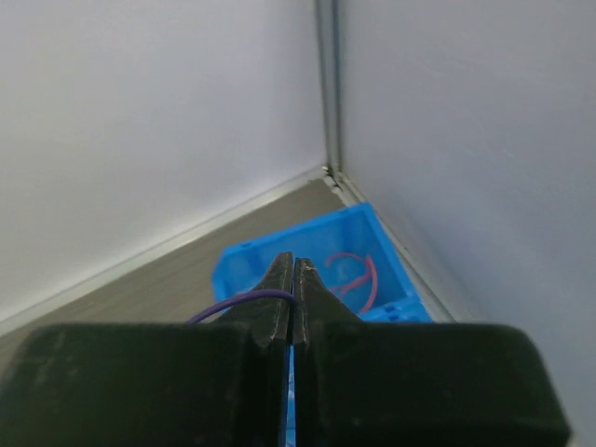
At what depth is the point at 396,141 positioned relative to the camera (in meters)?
0.485

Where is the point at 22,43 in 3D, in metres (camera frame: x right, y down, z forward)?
(-0.266, -0.173, 0.348)

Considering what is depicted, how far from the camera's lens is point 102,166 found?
0.481m

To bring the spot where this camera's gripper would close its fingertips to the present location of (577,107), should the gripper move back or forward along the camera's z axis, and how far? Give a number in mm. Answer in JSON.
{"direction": "forward", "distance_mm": 97}

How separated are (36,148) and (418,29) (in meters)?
0.442

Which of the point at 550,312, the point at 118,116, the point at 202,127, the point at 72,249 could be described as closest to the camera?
the point at 550,312

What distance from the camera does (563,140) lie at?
26.7 centimetres

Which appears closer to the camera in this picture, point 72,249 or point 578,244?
point 578,244

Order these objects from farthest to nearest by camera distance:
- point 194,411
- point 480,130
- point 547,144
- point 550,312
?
point 550,312, point 480,130, point 547,144, point 194,411

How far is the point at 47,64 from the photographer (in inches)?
14.54

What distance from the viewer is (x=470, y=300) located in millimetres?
496

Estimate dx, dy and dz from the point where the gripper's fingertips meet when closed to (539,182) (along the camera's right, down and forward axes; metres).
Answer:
(0.205, -0.052, 0.154)

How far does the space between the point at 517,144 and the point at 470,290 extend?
240 mm

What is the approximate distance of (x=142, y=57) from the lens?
1.337ft

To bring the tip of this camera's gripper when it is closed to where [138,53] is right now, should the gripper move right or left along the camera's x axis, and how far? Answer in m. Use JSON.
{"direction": "left", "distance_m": 0.177}

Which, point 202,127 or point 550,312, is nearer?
point 550,312

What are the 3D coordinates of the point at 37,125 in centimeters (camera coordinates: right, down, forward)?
(-29.4, -11.0, 40.6)

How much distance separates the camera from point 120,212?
1.807 ft

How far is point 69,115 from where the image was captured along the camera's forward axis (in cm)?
41.5

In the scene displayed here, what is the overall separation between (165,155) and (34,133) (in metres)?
0.152

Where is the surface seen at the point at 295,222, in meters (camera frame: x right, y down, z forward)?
(-0.006, -0.002, 0.621)

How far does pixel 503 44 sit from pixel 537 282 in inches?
9.00

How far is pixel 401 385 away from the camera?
31 millimetres

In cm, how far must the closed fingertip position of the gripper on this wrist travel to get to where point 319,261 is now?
41.0

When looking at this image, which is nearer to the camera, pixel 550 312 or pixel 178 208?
pixel 550 312

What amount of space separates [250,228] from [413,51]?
37.0 cm

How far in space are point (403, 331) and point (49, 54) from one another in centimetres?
45.8
